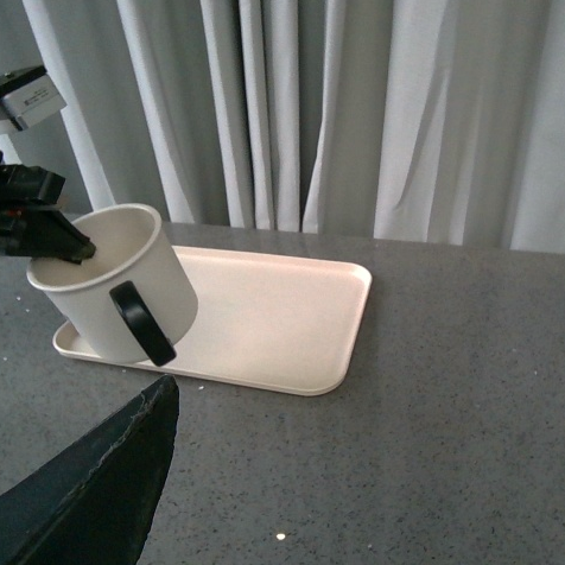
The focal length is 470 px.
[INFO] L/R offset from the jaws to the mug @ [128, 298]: left 14.5cm
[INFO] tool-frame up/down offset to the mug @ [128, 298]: down 9.3cm
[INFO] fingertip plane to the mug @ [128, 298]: 18.8cm
